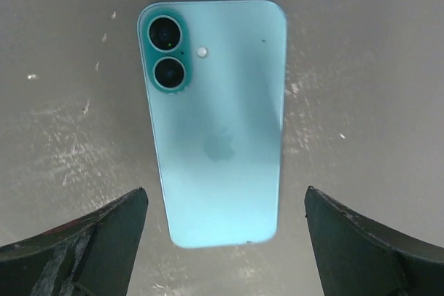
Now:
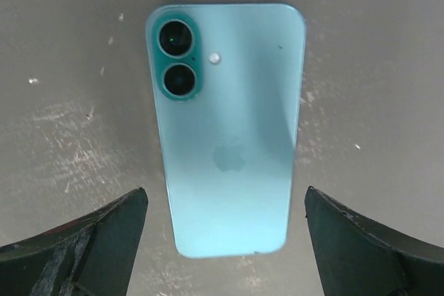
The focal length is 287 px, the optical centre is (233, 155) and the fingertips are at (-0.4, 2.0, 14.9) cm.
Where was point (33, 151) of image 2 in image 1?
[32, 144]
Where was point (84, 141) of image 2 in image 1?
[80, 134]
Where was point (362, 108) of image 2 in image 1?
[345, 98]
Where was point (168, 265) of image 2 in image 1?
[164, 257]
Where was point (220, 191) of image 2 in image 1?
[212, 181]
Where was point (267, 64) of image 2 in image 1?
[252, 57]
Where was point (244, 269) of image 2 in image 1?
[238, 259]
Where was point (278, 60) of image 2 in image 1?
[263, 53]
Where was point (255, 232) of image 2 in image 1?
[247, 222]
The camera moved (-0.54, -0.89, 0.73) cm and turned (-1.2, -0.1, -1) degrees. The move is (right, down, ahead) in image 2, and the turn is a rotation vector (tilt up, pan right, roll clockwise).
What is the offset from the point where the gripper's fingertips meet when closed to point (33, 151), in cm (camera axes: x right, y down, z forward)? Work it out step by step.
Same point in image 1: (32, 144)
Lens distortion: small
With the camera's turn undone = (32, 144) rotated by (1.2, 0.1, 1) degrees = (33, 134)
Parallax in y = 134 − 151 = -17 px
Pixels from centre = 134 − 155 = -21 px
Depth = (focal length × move down − pixels from centre × move ahead) ÷ parallax = (287 × (-0.89) − (-21) × 0.73) ÷ (-17) = (-255.43 − (-15.33)) ÷ (-17) = -240.1 ÷ (-17) = 14.1 cm
Right of the camera ≈ -10.0 cm
Down from the camera ≈ -0.2 cm
From the fingertips = (right, down, depth) − fingertips = (-10.0, -0.2, 14.1) − (-0.4, 2.0, 14.9) = (-9.6, -2.2, -0.8) cm
Between the fingers? no
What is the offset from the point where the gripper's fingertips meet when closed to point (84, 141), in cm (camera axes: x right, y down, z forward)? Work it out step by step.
Same point in image 1: (80, 134)
Lens distortion: small
With the camera's turn undone = (80, 134) rotated by (1.2, 0.1, 1) degrees = (81, 125)
Parallax in y = 125 − 141 = -16 px
Pixels from centre = 125 − 155 = -30 px
Depth = (focal length × move down − pixels from centre × move ahead) ÷ parallax = (287 × (-0.89) − (-30) × 0.73) ÷ (-16) = (-255.43 − (-21.9)) ÷ (-16) = -233.53 ÷ (-16) = 14.6 cm
Right of the camera = (x − centre x) × depth ÷ focal length = (84 − 233) × 14.6 ÷ 287 = -7.6 cm
Down from the camera = (y − centre y) × depth ÷ focal length = (141 − 155) × 14.6 ÷ 287 = -0.7 cm
From the fingertips = (right, down, depth) − fingertips = (-7.6, -0.7, 14.6) − (-0.4, 2.0, 14.9) = (-7.2, -2.7, -0.3) cm
Between the fingers? no
